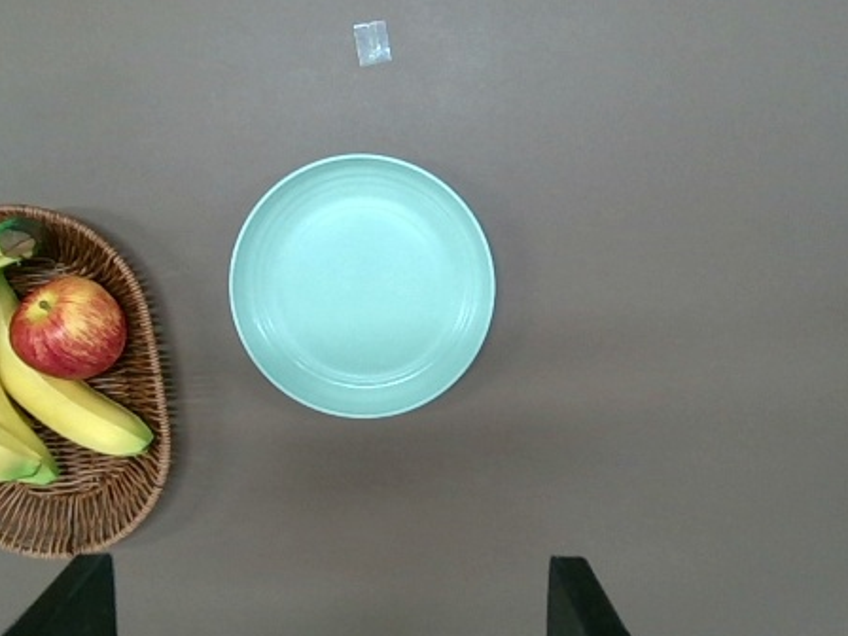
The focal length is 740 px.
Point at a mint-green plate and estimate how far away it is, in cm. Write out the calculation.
Position in the image: (364, 284)
Edge pixels: (268, 193), (456, 380)
Size in pixels = sqrt((456 - 268)^2 + (380 - 193)^2) = 265 px
Actual size: about 19.8 cm
Distance = focal length * actual size / size in pixels = 740 * 19.8 / 265 = 55.3 cm
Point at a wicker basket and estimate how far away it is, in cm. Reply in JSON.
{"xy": [103, 494], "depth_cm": 59.5}
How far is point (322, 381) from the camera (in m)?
0.569
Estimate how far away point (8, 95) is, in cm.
56.1
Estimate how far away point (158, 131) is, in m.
0.559
